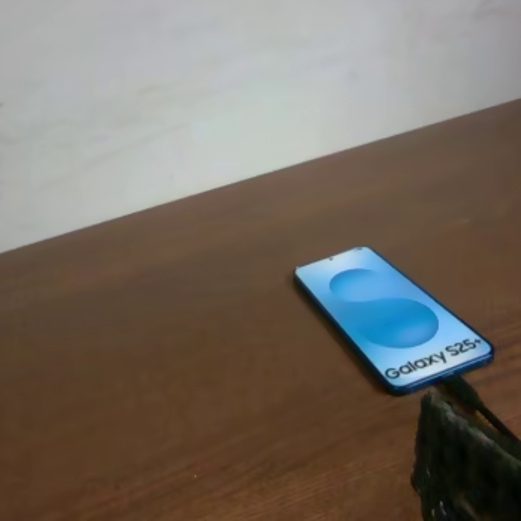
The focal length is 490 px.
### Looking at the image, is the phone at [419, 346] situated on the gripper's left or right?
Hmm, right.

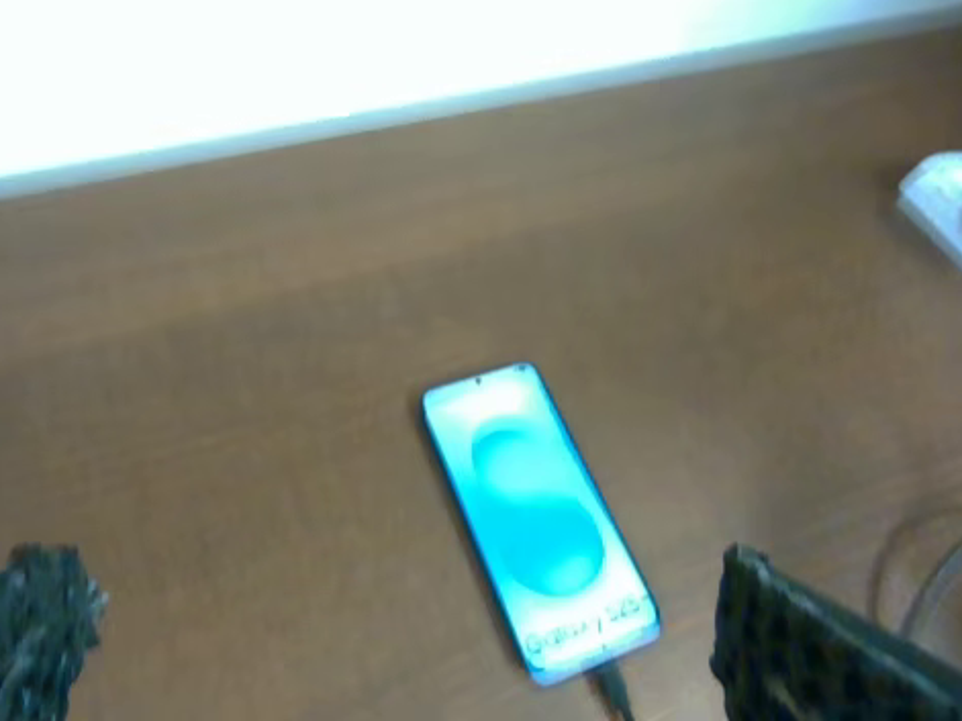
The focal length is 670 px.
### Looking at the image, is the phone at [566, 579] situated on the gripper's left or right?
Hmm, right.

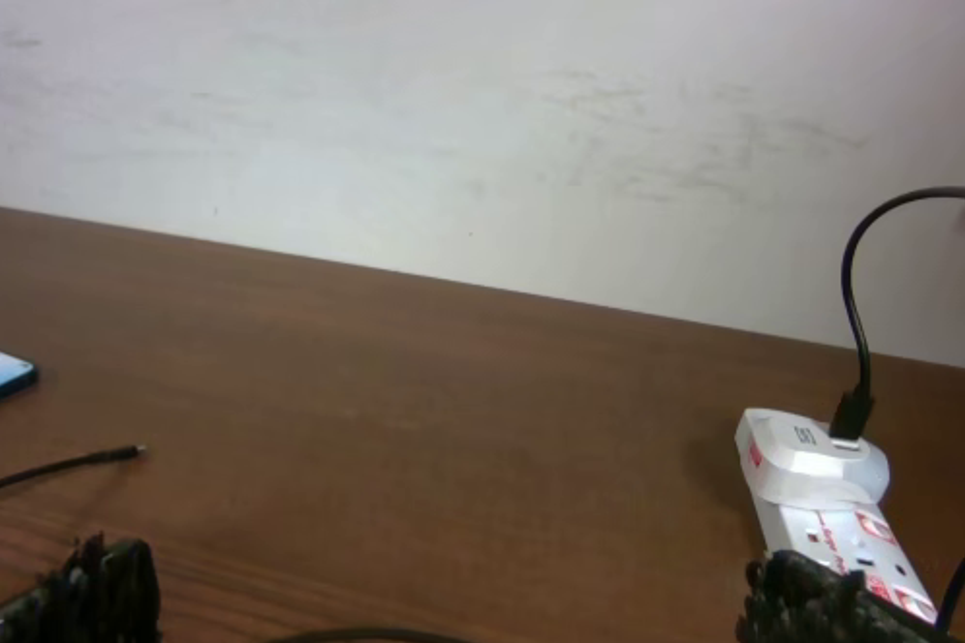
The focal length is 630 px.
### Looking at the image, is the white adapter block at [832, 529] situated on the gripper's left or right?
Hmm, right.

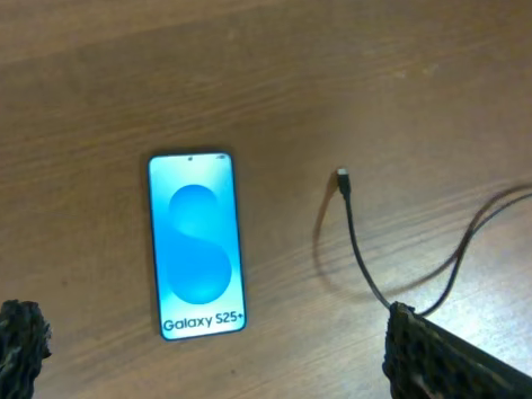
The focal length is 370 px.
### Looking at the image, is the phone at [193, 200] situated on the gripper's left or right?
Hmm, left.

